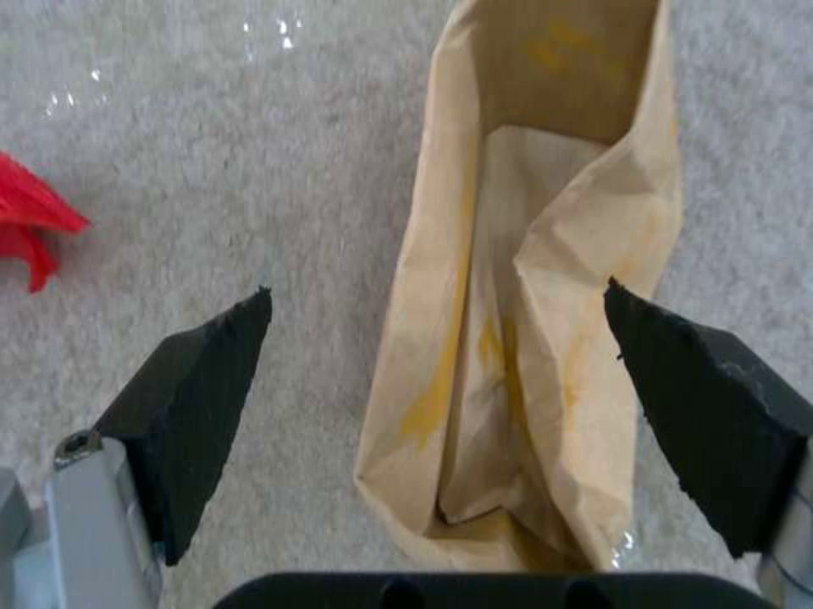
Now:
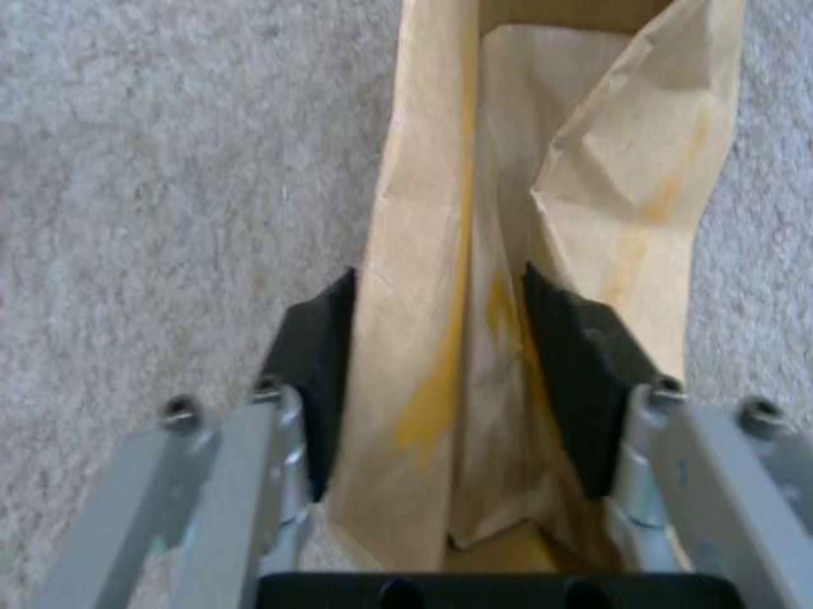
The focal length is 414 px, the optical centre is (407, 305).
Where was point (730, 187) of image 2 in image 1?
[694, 248]
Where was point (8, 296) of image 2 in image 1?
[137, 317]
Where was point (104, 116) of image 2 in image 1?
[207, 182]
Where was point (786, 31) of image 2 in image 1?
[741, 125]
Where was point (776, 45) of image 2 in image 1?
[732, 136]
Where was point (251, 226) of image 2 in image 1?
[316, 269]
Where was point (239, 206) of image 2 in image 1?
[307, 253]
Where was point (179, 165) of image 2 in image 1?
[262, 220]
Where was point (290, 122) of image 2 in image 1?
[347, 189]
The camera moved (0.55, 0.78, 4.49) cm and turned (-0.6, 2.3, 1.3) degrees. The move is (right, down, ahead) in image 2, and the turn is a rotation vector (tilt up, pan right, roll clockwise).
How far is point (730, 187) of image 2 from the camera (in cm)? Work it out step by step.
Same point in image 1: (694, 248)
Lens distortion: small, but non-square pixels can throw off triangulation
Estimated depth ≈ 15.6 cm
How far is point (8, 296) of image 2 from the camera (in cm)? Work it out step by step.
Same point in image 1: (137, 317)
Lens distortion: small
With the camera's turn undone = (137, 317) rotated by (0.6, -2.3, -1.3) degrees = (113, 319)
Parallax in x = 113 - 8 = 105 px
Pixels from centre = 113 - 407 = -294 px
Depth = (focal length × move right - pixels from centre × move ahead) / parallax = (414 × 0.55 - (-294) × 4.49) / 105 = (227.7 - (-1320.06)) / 105 = 1547.76 / 105 = 14.7 cm
